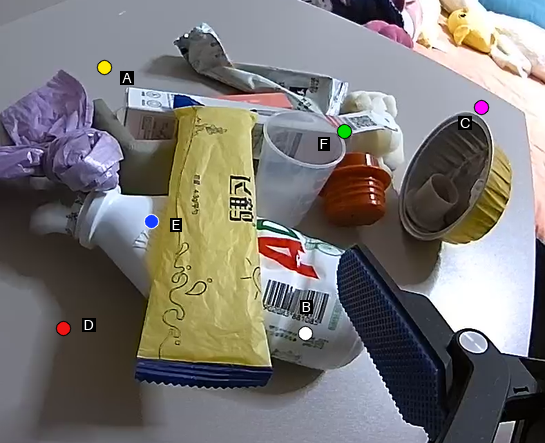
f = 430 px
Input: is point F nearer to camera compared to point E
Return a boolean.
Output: false
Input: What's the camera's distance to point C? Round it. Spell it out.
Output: seventeen inches
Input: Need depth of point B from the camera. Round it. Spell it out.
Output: seven inches
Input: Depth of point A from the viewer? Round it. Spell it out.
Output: twelve inches
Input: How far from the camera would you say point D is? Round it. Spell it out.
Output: seven inches
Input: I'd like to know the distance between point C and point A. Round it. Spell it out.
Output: fifteen inches
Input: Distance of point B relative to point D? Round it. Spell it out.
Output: four inches
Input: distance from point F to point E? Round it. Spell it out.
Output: six inches
